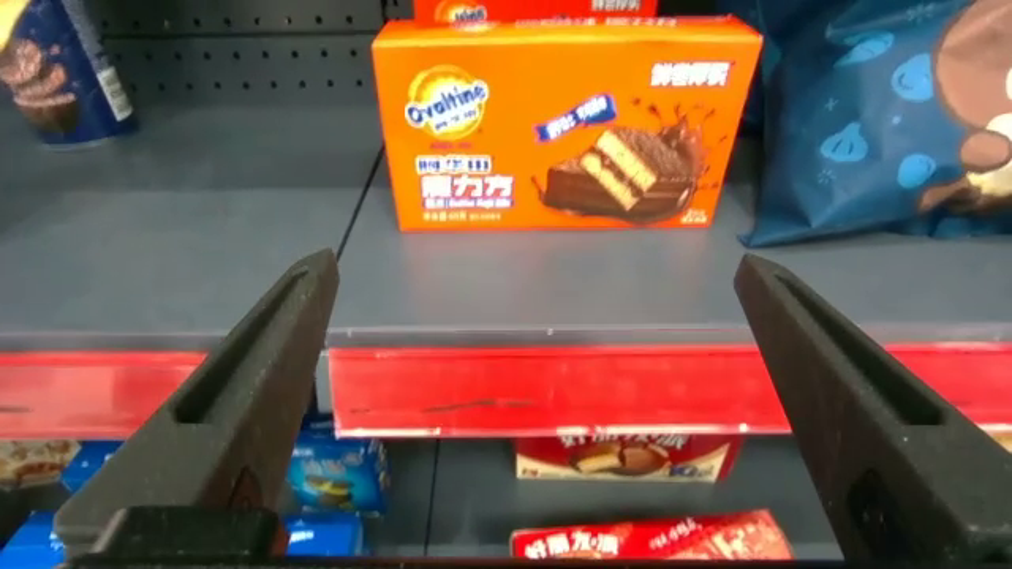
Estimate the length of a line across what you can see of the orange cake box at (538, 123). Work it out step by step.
Actual size ≈ 17.5 cm
Opposite edges: (382, 126), (737, 121)
Size in the image = √((737 − 382)² + (126 − 121)²) = 355 px
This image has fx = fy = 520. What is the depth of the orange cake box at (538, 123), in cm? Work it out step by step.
Distance = focal length × actual size ÷ size in the image = 520 × 17.5 ÷ 355 = 25.6 cm
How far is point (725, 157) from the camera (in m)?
0.263
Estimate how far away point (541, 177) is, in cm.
27.3
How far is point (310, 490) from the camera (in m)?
0.557
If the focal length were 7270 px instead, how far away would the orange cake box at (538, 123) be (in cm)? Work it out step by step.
Distance = focal length × actual size ÷ size in the image = 7270 × 17.5 ÷ 355 = 358.4 cm
